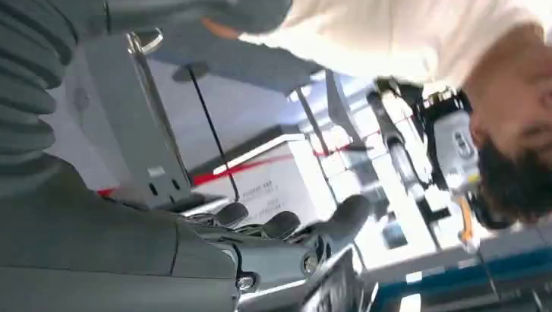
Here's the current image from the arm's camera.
**Question:** Camera-to-spot at (420, 39) range?
**Answer:** 53.6 centimetres

**Question:** Where along the depth axis is the spot at (440, 1), counting from the camera?
**Answer:** 51.3 centimetres

**Question:** Say the depth of the spot at (430, 6).
**Answer:** 51.5 centimetres

**Question:** Say the depth of the spot at (417, 23).
**Answer:** 52.5 centimetres

**Question:** What is the direct line distance between the spot at (420, 39) and the spot at (417, 23)?
**Answer:** 2.5 centimetres

**Question:** So how far is the spot at (402, 5) from the spot at (440, 1)?
**Answer:** 6.1 centimetres

